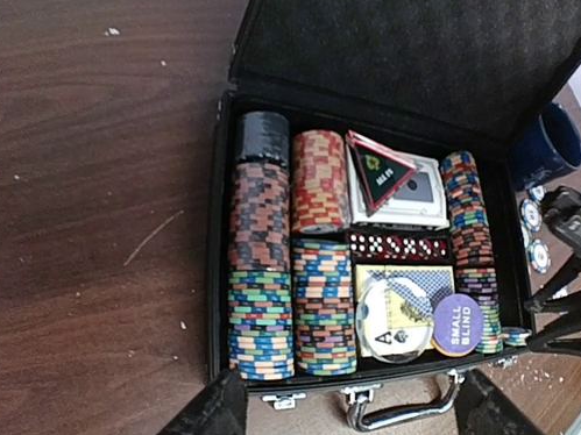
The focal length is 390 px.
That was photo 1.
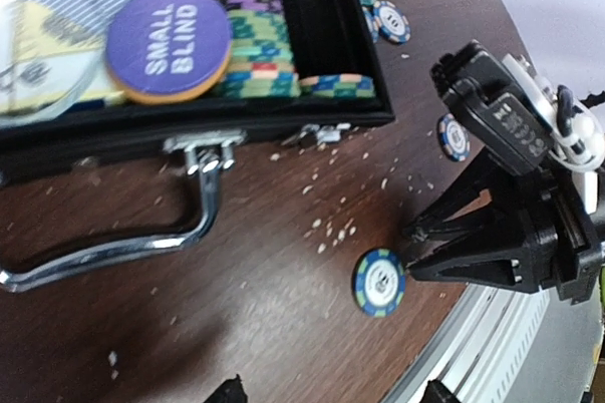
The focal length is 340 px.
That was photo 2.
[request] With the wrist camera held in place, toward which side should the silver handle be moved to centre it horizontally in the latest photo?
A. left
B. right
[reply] B. right
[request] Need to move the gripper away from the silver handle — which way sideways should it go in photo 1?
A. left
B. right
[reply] A. left
